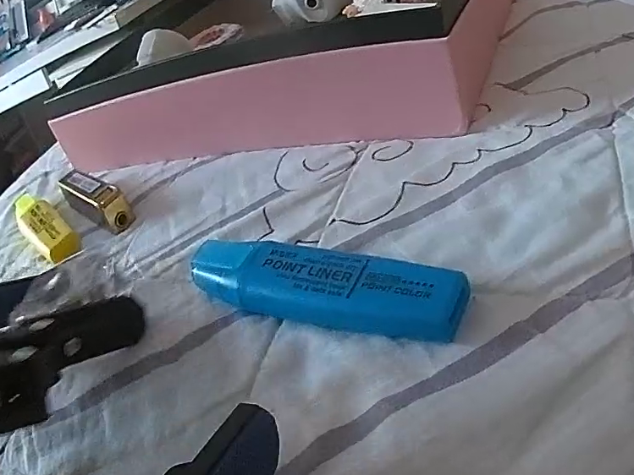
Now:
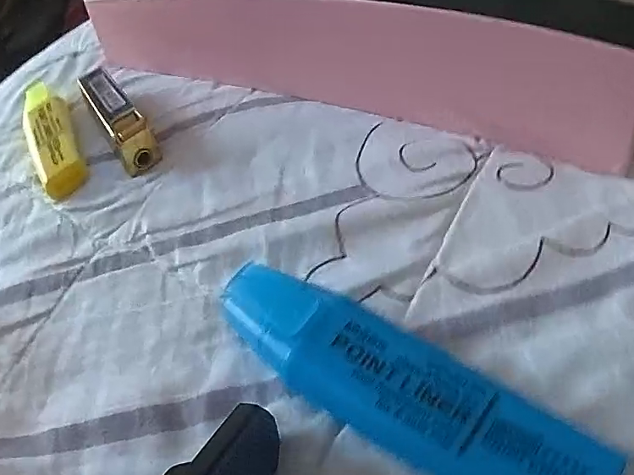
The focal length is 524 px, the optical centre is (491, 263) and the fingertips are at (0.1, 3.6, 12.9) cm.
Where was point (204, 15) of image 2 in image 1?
[148, 109]
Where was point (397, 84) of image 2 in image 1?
[294, 121]
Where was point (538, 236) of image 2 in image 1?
[401, 182]
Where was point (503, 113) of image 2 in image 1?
[368, 116]
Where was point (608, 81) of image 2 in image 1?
[430, 67]
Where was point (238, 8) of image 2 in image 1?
[170, 98]
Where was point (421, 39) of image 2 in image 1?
[302, 82]
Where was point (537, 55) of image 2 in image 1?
[379, 66]
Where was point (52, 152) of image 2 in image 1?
[50, 232]
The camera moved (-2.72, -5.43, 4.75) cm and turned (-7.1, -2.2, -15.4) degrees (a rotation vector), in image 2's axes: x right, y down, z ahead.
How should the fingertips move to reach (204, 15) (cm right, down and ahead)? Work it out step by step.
In image 1: (148, 109)
Lens distortion: too large to triangulate
Depth ≈ 17.2 cm
Right of the camera ≈ -11.7 cm
Down from the camera ≈ -10.1 cm
From the fingertips = (right, down, depth) - fingertips = (-11.7, -10.1, 17.2) - (0.1, 3.6, 12.9) = (-11.8, -13.7, 4.3) cm
Between the fingers? no
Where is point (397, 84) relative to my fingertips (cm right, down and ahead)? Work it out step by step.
In image 1: (294, 121)
Lens distortion: too large to triangulate
Depth ≈ 16.9 cm
Right of the camera ≈ -3.2 cm
Down from the camera ≈ -6.1 cm
From the fingertips = (right, down, depth) - fingertips = (-3.2, -6.1, 16.9) - (0.1, 3.6, 12.9) = (-3.3, -9.7, 4.0) cm
Between the fingers? no
